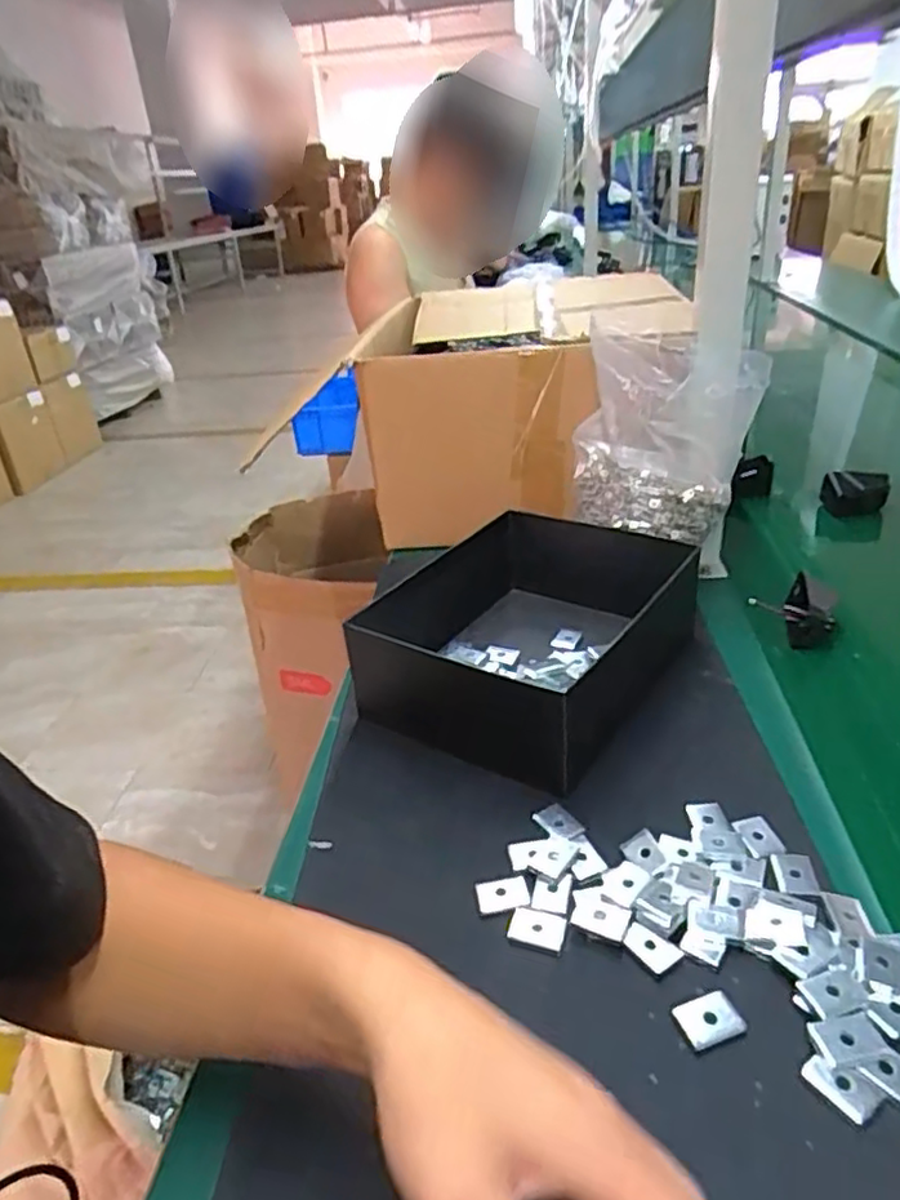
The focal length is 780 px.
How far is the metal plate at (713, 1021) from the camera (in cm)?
36.3
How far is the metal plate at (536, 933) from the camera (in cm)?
41.0
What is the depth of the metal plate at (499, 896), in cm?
43.3
